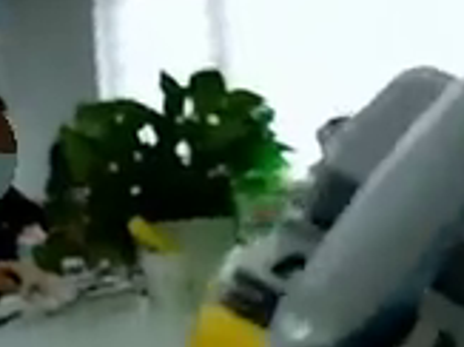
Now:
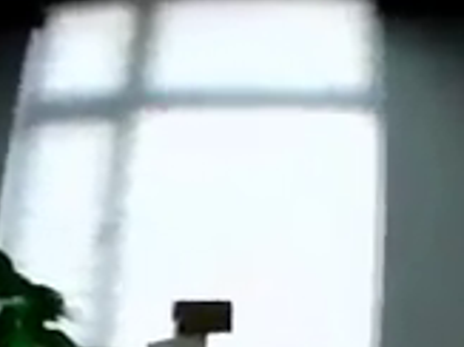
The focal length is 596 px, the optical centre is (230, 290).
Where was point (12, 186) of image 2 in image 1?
[106, 47]
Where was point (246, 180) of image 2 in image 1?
[348, 1]
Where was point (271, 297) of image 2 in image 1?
hidden
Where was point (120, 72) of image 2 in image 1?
out of view
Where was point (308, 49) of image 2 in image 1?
out of view
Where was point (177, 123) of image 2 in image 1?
out of view
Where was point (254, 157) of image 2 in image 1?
out of view
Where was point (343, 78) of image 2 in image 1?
out of view
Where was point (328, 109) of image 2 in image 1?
out of view
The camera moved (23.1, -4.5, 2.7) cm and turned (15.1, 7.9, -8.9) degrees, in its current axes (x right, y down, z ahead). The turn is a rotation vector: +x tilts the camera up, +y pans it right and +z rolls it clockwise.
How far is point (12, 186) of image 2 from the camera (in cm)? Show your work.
Match in image 1: (106, 47)
Lens distortion: too large to triangulate
Depth ~ 276.8 cm
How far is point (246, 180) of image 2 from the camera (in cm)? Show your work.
Match in image 1: (348, 1)
Lens distortion: too large to triangulate
Depth ~ 256.8 cm
